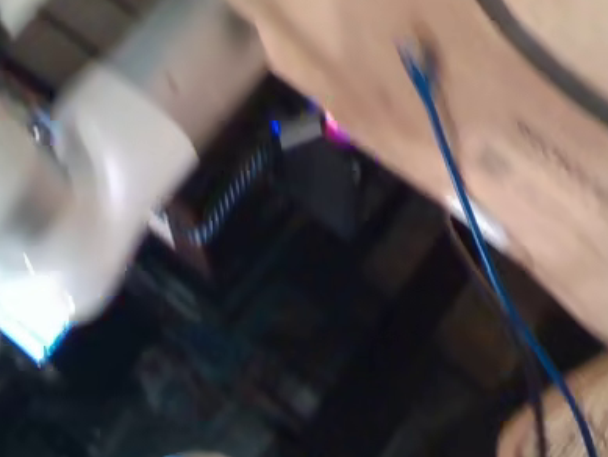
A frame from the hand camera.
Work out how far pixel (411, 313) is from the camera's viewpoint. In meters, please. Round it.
2.7
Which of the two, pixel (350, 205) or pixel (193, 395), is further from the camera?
pixel (193, 395)
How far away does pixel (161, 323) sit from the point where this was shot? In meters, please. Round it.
3.0
